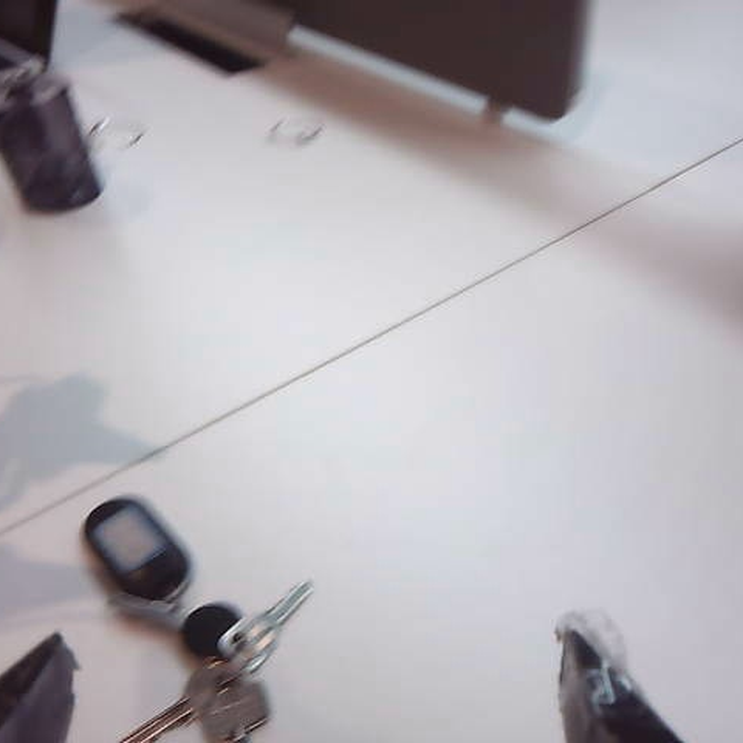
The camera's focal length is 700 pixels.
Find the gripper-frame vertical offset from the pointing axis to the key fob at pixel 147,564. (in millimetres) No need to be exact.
down: 174 millimeters

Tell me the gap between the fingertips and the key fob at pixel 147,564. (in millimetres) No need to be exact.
roughly 268 millimeters

